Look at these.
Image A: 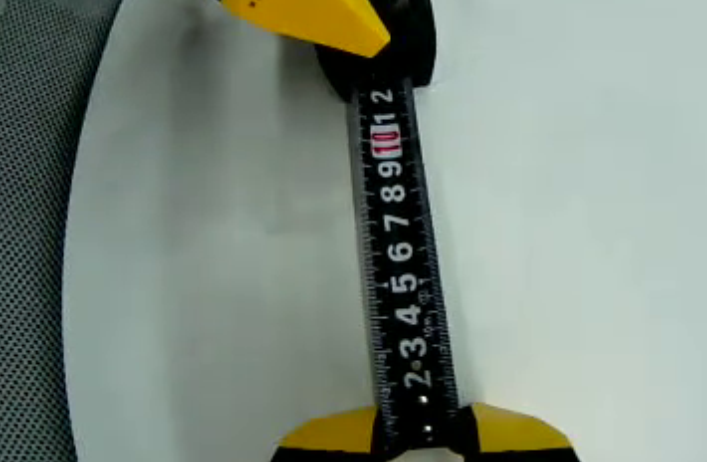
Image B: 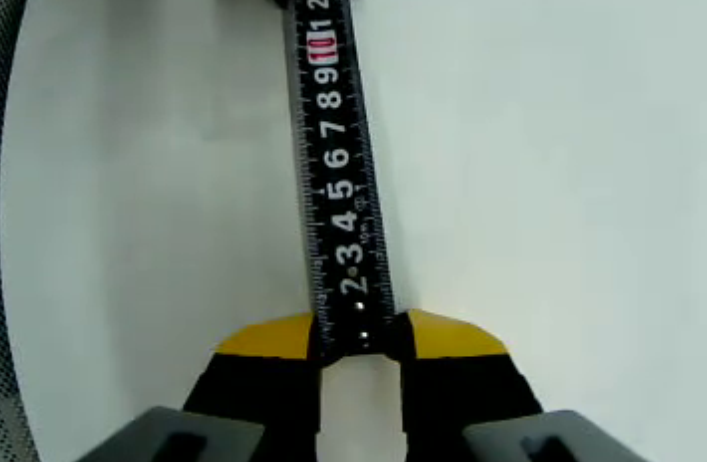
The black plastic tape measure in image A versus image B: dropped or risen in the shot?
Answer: dropped
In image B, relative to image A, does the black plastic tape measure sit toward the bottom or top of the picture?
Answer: top
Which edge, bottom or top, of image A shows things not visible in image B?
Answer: top
